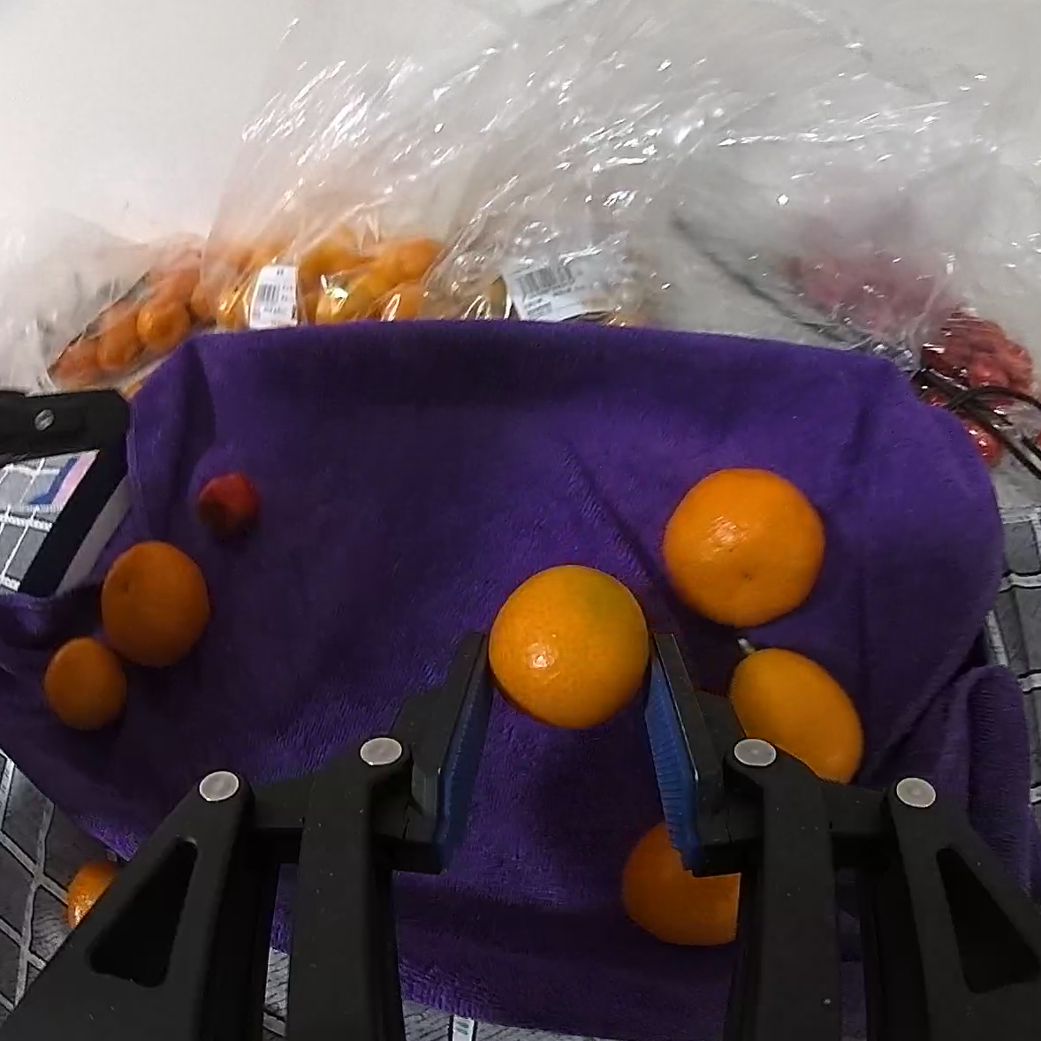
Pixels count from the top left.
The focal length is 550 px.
The orange at (569, 646) is roughly 1.3 inches across.
Of the small red fruit at (229, 505) and the orange at (569, 646), the one sitting further away is the small red fruit.
